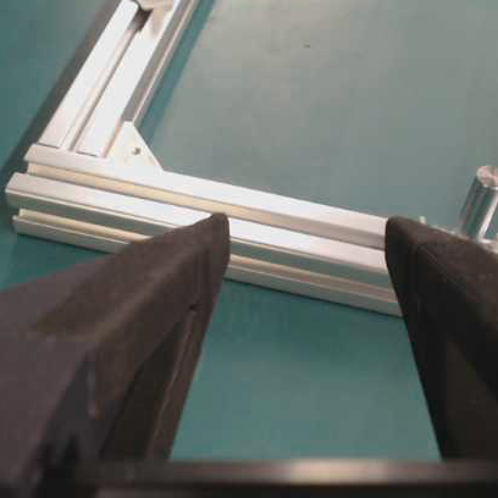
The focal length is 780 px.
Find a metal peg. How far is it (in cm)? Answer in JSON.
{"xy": [483, 195], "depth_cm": 29.5}
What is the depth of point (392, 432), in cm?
31.1
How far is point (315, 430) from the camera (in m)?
0.309
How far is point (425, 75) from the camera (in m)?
0.455
